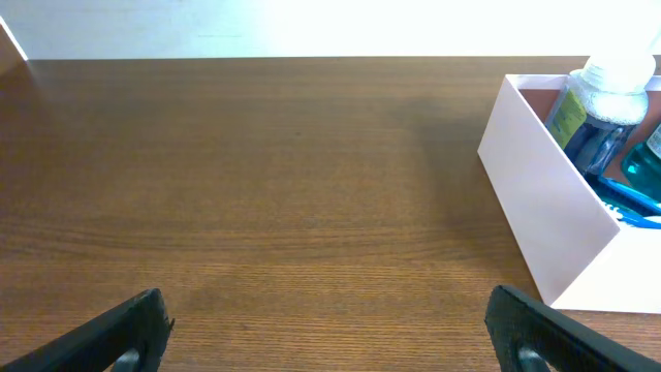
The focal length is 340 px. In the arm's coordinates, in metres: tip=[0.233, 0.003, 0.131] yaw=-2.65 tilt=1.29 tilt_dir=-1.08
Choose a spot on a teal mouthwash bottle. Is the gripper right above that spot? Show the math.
Teal mouthwash bottle: pixel (641, 164)
Spot straight below the gripper: below the picture
Gap right in the picture ≈ 0.307 m
Gap up in the picture ≈ 0.213 m
Picture right, in the arm's axes = (cos(yaw), sin(yaw)) = (cos(-2.65), sin(-2.65)) = (-0.882, -0.472)
Picture up, in the arm's axes = (-sin(yaw), cos(yaw)) = (0.472, -0.882)
Move = gap right × picture right + gap up × picture up = 0.307 × (-0.882, -0.472) + 0.213 × (0.472, -0.882) = (-0.170, -0.333) m
Target = tip + move = (0.233, 0.003) + (-0.170, -0.333) = (0.063, -0.330) m
Distance to move = √((-0.170)² + (-0.333)²) = 0.374 m
Lined up (within 0.02 m)? 0.374 ≥ 0.02, so no
